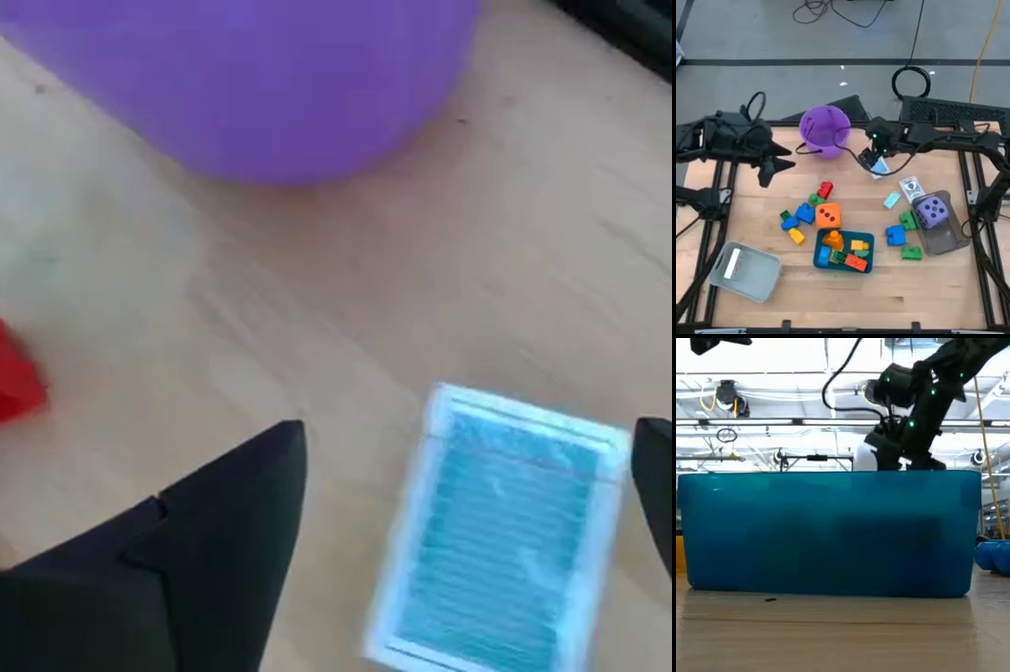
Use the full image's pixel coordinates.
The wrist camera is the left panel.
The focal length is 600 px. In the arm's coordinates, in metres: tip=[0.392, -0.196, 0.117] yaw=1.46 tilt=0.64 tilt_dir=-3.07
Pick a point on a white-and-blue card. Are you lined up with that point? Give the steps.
White-and-blue card: at (505, 523)
Spot straight below the gripper: (480, 470)
Offset right in the image ≈ 0.008 m
Offset up in the image ≈ -0.017 m
Image right, in the arm's axes = (cos(yaw), sin(yaw)) = (cos(1.46), sin(1.46)) = (0.111, 0.994)
Image up, in the arm's axes = (-sin(yaw), cos(yaw)) = (-0.994, 0.111)
Move = offset right × image right + offset up × image up = 0.008 × (0.111, 0.994) + (-0.017) × (-0.994, 0.111) = (0.018, 0.006) m
Goal = tip + move = (0.392, -0.196) + (0.018, 0.006) = (0.410, -0.190) m
Distance to move = √(0.018² + 0.006²) = 0.019 m
Lined up (within 0.02 m)? 0.019 < 0.02, so yes
